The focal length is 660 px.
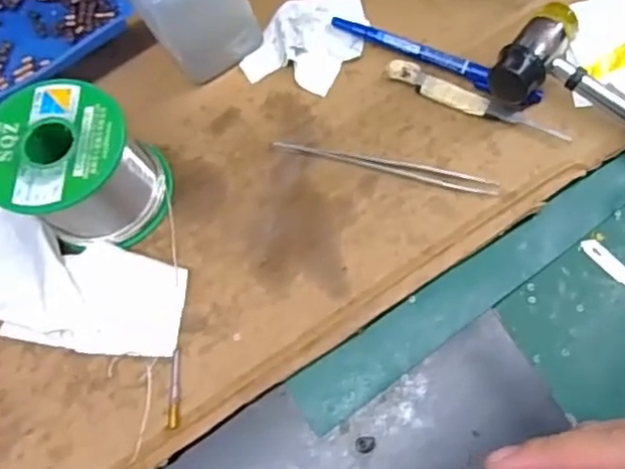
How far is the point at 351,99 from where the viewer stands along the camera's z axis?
0.403m

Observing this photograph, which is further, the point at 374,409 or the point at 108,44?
the point at 108,44

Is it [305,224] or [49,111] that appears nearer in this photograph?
[49,111]

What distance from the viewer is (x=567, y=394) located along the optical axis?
0.345 meters

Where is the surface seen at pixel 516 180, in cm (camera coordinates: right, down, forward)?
(12.2, -3.2, 37.3)

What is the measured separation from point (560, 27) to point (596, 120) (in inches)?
2.46

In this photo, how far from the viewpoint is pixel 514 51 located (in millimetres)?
359

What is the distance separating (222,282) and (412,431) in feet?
0.421

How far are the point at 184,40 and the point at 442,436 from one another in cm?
25.7

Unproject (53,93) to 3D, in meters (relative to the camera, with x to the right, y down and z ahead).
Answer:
(-0.123, -0.072, 0.348)

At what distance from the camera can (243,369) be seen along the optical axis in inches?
14.26

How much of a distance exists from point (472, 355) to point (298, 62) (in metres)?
0.205

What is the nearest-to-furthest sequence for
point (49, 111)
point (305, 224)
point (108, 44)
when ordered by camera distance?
point (49, 111), point (305, 224), point (108, 44)

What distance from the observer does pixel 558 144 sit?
0.375m

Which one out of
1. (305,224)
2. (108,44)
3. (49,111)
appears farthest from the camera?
(108,44)

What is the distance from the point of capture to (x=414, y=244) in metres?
0.370

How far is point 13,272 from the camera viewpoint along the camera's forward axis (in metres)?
0.397

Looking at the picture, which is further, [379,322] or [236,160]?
[236,160]

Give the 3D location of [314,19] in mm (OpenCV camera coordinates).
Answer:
(3, -139, 417)

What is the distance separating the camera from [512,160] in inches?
14.87

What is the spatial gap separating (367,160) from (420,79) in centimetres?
6.3

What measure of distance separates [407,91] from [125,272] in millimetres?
189

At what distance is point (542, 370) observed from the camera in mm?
349
